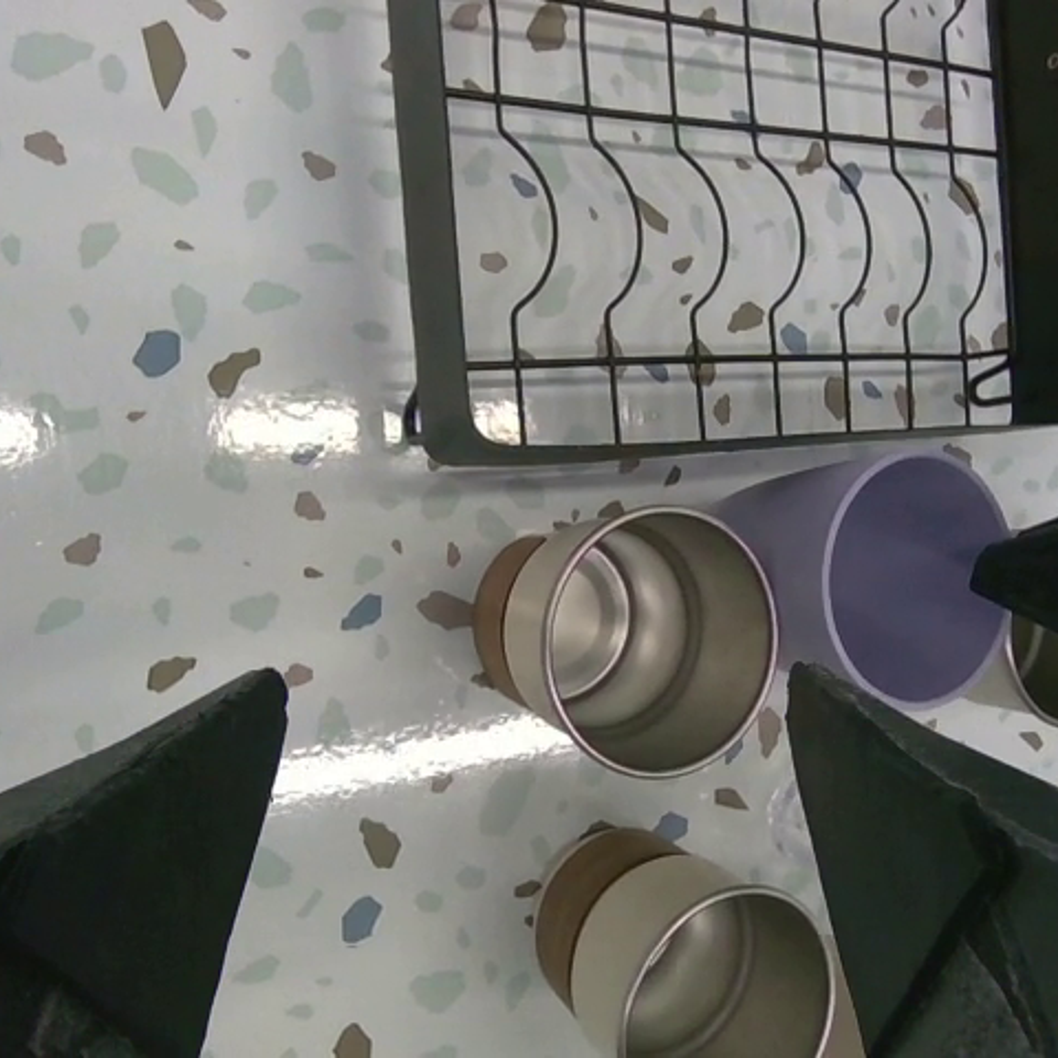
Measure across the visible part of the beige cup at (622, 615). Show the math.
Physical size ≈ 7.5 cm
Endpoints: (601, 518), (658, 776)
Apparent size = √((658 - 601)² + (776 - 518)²) = 264 px
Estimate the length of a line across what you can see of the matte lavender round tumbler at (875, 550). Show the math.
Physical size ≈ 8.1 cm
Endpoints: (839, 464), (940, 701)
Apparent size = √((940 - 839)² + (701 - 464)²) = 258 px
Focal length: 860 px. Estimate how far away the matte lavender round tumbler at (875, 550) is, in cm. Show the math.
Distance = focal length × physical size / apparent size = 860 × 8.1 / 258 = 27.0 cm
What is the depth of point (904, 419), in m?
0.394
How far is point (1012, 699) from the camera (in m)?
0.311
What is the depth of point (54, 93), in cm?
25.2
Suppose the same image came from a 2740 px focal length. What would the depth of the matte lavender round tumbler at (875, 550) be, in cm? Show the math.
Distance = focal length × physical size / apparent size = 2740 × 8.1 / 258 = 86.0 cm
